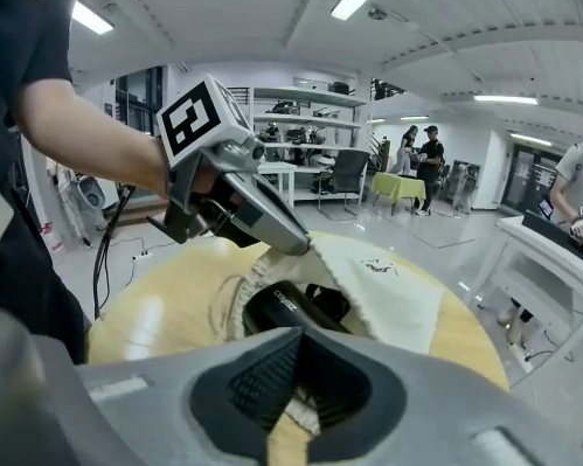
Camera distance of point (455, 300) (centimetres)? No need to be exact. 24
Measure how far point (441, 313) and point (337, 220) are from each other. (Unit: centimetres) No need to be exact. 249
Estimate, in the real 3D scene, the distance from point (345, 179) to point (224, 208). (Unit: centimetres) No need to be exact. 260
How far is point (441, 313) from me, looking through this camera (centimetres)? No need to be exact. 22
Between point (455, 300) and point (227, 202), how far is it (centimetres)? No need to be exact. 40
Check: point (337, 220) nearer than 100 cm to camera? No
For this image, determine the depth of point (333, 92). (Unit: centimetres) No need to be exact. 235
